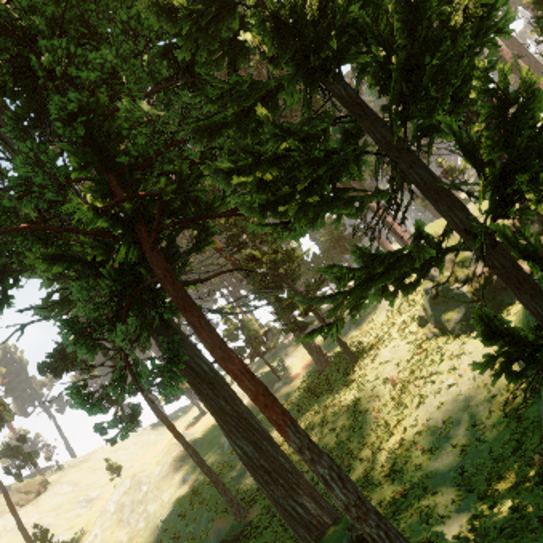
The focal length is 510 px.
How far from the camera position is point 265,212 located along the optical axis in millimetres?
10966

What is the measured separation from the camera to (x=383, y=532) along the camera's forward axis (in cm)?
1224

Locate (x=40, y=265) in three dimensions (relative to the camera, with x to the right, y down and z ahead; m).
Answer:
(-7.27, -0.15, 15.91)

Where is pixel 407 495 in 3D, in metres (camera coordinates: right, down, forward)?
(5.32, 8.87, 19.64)

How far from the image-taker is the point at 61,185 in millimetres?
15913

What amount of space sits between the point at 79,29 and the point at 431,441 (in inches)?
773

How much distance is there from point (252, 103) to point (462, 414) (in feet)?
52.7

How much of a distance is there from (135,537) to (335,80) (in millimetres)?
38582

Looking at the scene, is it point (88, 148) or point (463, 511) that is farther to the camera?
point (463, 511)

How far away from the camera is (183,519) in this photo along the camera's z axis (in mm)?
33493

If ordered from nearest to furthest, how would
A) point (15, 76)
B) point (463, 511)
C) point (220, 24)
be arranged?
point (220, 24), point (463, 511), point (15, 76)

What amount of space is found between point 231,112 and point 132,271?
828 cm

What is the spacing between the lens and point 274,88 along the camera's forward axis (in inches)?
487

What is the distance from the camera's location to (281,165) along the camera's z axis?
35.0ft

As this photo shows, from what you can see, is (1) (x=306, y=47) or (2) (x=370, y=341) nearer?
(1) (x=306, y=47)

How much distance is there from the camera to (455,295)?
2544cm

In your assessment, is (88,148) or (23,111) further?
(23,111)

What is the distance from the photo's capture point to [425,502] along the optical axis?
728 inches

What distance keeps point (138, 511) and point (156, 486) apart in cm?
244

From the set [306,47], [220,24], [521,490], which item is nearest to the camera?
[306,47]

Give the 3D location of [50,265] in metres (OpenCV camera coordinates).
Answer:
(-7.08, -0.15, 16.16)

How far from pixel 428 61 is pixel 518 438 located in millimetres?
14116

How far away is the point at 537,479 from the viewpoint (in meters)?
15.9
